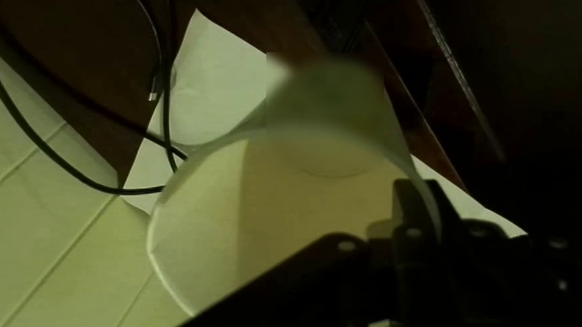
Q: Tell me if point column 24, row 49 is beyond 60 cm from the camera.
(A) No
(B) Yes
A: (A) No
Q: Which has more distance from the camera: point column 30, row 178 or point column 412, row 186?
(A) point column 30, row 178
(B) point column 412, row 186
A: (A) point column 30, row 178
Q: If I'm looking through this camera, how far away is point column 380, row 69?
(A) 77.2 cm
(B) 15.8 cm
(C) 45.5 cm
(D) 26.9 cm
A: (C) 45.5 cm
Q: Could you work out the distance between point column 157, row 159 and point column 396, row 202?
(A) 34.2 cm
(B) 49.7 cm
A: (A) 34.2 cm
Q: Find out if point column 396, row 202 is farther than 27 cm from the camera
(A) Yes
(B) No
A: (B) No
